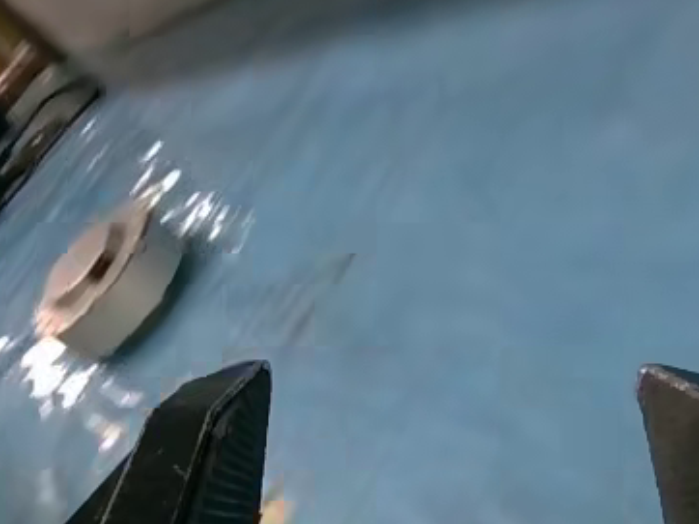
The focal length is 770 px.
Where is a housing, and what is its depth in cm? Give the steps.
Position in the image: (114, 283)
Endpoints: (59, 340), (159, 227)
Apparent size = sqrt((159 - 59)^2 + (340 - 227)^2) = 151 px
Physical size ≈ 8.1 cm
Distance from the camera = focal length * physical size / apparent size = 770 * 8.1 / 151 = 41.3 cm
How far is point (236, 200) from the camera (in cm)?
43.2
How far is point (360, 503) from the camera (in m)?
0.231
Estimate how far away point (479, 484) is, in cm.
20.6
